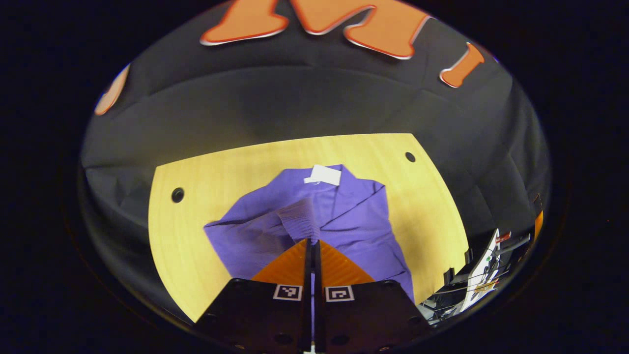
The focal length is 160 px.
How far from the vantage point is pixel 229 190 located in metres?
0.406

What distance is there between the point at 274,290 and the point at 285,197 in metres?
0.347

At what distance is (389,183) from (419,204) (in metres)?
0.143

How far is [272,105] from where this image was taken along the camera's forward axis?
1.119 feet

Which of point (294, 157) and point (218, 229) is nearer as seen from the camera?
point (218, 229)

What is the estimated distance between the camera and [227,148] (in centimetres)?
46.6

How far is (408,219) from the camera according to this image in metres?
0.415

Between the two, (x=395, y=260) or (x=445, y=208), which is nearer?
(x=395, y=260)

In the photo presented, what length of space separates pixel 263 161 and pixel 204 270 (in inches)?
16.19

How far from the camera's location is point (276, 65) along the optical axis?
8.77 inches

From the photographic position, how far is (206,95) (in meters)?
0.238

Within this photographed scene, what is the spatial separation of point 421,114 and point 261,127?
53.9cm

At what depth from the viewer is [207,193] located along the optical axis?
1.274 ft

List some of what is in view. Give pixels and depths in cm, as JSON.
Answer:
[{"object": "bench", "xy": [197, 246], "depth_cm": 30.3}, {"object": "shirt", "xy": [344, 216], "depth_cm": 38.3}]

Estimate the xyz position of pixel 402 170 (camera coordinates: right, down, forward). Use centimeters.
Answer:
(32.0, -3.8, 50.7)

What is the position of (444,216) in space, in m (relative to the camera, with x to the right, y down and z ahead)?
(0.498, 0.159, 0.434)

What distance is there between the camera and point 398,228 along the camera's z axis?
396 mm
